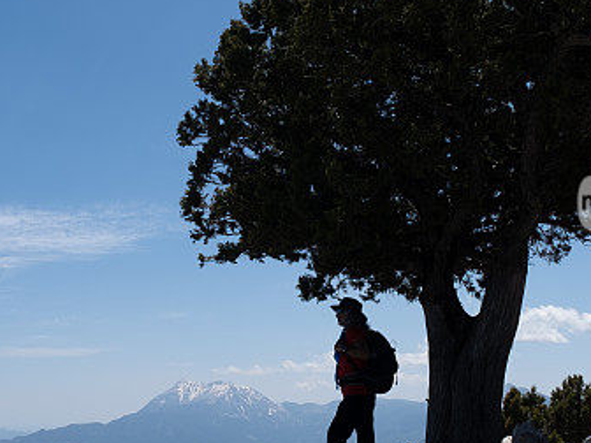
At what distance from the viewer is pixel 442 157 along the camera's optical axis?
16.4 m

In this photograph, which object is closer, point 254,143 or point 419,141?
point 419,141

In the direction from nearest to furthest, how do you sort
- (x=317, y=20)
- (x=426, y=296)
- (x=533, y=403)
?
1. (x=317, y=20)
2. (x=426, y=296)
3. (x=533, y=403)

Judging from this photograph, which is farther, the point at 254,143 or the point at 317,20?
the point at 254,143

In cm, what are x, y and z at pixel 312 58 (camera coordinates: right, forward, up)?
(36, 1624, 361)

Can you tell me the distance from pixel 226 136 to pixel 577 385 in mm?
17945

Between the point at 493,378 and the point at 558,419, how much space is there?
41.5ft

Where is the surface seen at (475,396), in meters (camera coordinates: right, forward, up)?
(4.12, 17.18, -3.99)

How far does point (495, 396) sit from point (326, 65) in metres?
8.52

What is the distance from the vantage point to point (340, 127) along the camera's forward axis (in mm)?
16603

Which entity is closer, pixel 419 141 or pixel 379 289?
pixel 419 141

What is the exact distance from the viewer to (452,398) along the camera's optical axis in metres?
17.4

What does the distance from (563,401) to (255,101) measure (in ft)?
58.7

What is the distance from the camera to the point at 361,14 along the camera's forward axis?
15623 millimetres

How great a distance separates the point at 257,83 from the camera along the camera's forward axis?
18.4m

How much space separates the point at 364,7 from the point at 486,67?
2821mm

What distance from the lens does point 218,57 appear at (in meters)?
20.3

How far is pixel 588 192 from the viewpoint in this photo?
56.6ft

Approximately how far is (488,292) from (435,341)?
1813 millimetres

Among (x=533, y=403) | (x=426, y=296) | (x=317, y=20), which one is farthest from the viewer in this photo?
(x=533, y=403)

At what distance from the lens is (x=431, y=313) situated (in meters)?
18.6

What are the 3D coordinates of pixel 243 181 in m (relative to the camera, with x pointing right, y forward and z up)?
(-1.30, 18.33, 1.00)

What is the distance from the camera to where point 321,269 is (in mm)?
18441
